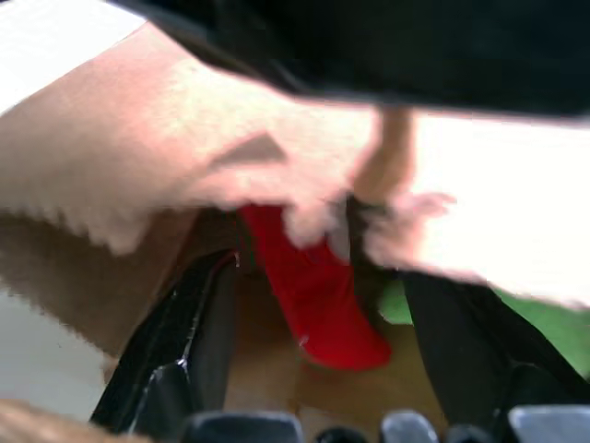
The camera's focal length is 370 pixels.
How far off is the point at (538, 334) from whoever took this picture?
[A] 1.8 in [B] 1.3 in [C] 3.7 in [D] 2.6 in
[D] 2.6 in
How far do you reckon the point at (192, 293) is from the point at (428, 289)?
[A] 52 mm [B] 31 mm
[A] 52 mm
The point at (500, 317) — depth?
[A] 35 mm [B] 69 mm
[B] 69 mm
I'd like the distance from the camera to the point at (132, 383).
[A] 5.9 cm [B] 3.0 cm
[A] 5.9 cm
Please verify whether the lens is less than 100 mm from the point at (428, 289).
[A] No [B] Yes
[B] Yes
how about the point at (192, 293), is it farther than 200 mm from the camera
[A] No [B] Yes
[A] No
